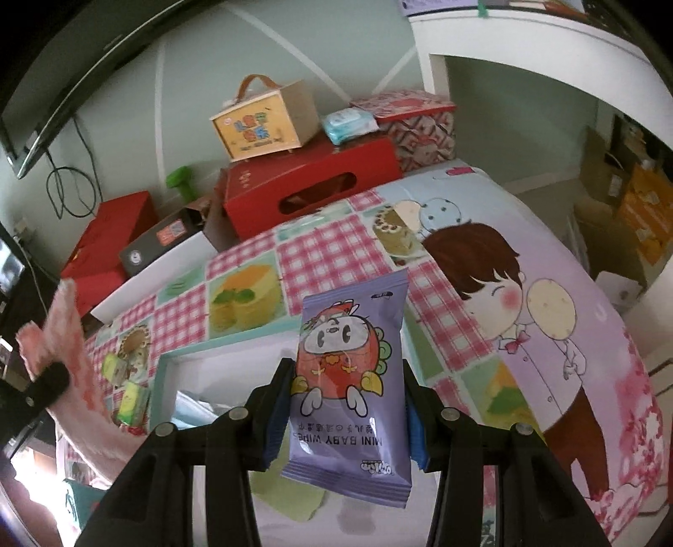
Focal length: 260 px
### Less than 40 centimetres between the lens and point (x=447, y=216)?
Yes

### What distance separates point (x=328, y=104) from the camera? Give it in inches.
Roughly 20.7 inches from the viewpoint.

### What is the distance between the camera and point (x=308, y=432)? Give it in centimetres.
The depth is 9.1 centimetres.

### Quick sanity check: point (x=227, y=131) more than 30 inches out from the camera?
No

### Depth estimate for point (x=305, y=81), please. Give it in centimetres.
I'd estimate 46.6 centimetres.

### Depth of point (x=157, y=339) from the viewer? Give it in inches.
12.7 inches or so.

